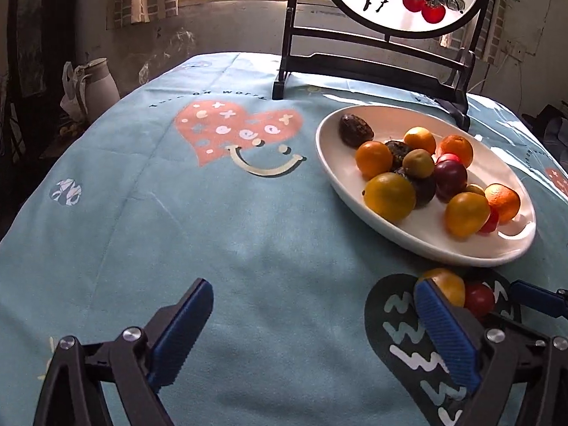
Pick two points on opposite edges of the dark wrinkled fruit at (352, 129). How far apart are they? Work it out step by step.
True span ≈ 3.3 cm
Edges: (340, 137), (366, 122)
Span in the image = √((366 - 340)² + (137 - 122)²) = 30 px
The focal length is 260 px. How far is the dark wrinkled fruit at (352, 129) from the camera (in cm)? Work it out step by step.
Depth = focal length · true span / span in the image = 260 · 3.3 / 30 = 28.6 cm
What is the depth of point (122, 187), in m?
0.194
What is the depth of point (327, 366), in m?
0.132
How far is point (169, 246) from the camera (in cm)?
16.9
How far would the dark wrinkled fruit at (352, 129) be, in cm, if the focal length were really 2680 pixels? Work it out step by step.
Depth = focal length · true span / span in the image = 2680 · 3.3 / 30 = 294.8 cm
